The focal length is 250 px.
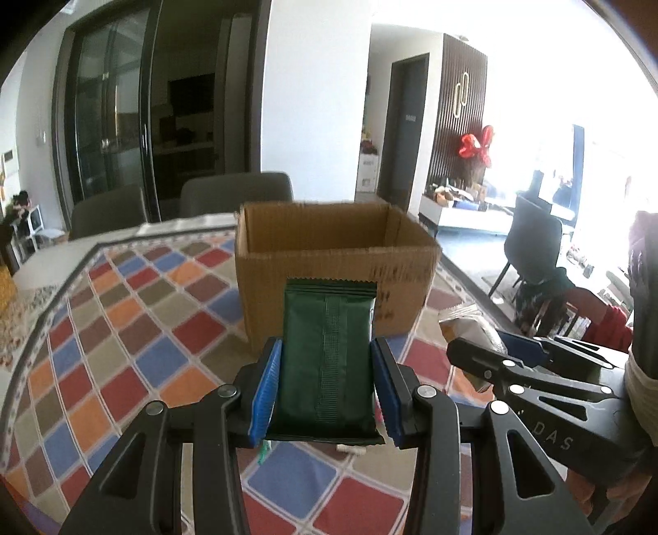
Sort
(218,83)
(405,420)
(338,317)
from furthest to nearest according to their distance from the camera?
(218,83) → (338,317) → (405,420)

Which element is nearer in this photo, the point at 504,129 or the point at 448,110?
the point at 448,110

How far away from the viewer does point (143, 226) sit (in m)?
0.631

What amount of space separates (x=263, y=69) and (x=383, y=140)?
101.18 inches

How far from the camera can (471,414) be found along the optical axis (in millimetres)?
64

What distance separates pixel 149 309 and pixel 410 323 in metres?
0.419

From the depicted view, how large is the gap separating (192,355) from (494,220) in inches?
122.01

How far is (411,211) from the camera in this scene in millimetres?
2773

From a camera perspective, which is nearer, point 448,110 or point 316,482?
point 316,482

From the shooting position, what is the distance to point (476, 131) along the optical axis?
2.073 metres

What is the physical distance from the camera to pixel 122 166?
196.5 centimetres

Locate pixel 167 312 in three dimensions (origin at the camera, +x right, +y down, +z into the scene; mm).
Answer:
(-259, 54, 353)

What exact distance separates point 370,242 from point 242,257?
0.243 metres

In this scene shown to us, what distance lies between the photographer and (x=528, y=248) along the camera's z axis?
1063 millimetres

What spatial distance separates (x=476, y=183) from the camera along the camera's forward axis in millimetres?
2312

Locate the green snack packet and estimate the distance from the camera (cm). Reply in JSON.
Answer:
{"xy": [329, 353], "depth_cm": 11.0}

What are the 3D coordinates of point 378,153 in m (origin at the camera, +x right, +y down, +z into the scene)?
(0.769, -1.852, 3.322)

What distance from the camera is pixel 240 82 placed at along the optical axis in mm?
1081
